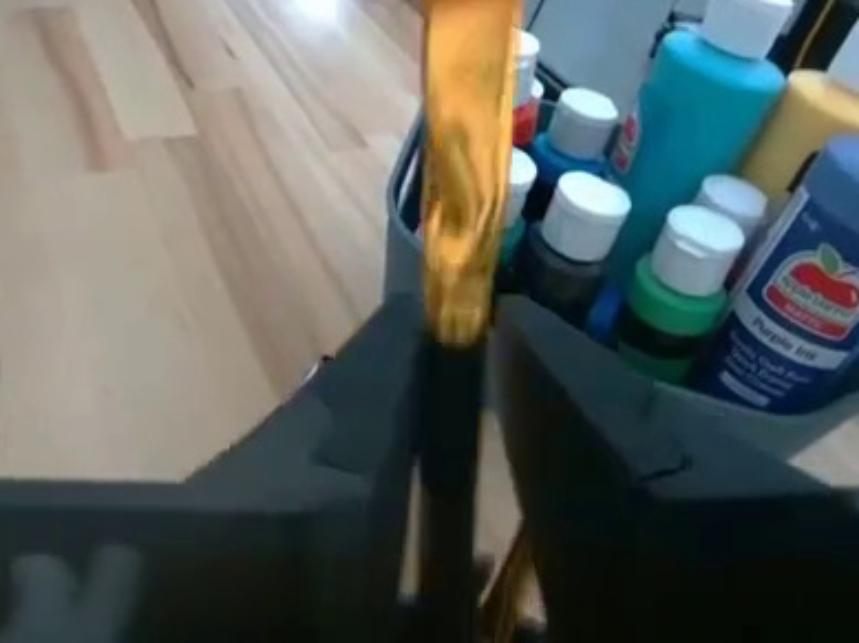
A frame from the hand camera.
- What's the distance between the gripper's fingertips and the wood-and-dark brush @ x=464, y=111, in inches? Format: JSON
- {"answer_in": 1.7}
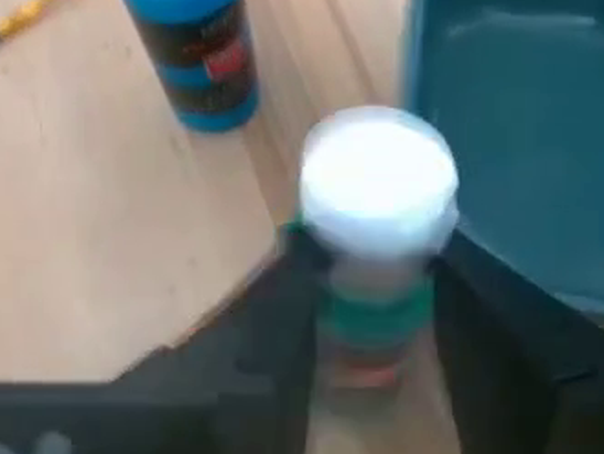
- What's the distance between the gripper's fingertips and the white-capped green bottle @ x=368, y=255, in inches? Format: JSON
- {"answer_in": 0.6}
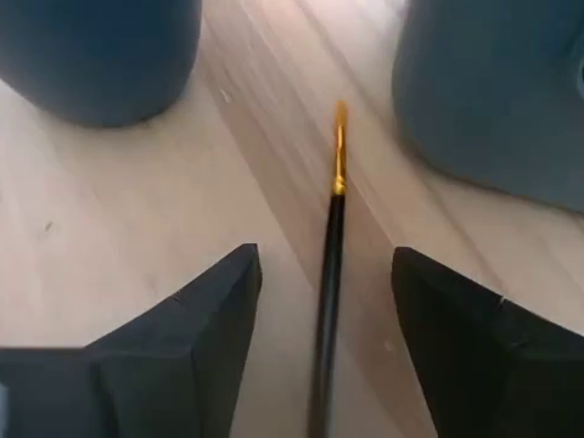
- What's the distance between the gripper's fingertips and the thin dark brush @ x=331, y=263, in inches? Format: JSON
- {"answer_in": 0.3}
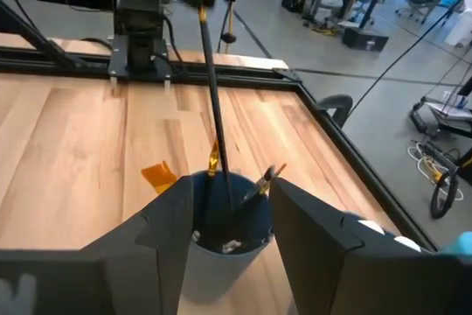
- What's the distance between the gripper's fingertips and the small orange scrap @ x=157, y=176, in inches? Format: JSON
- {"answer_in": 3.3}
